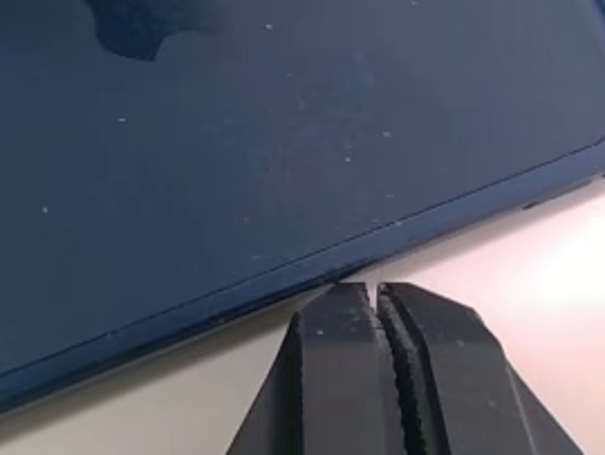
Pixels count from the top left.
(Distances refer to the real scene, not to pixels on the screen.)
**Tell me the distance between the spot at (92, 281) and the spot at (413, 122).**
1.7 in

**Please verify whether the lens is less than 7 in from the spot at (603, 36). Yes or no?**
yes

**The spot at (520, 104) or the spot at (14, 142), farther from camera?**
the spot at (520, 104)

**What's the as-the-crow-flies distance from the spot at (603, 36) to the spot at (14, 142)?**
3.2 in

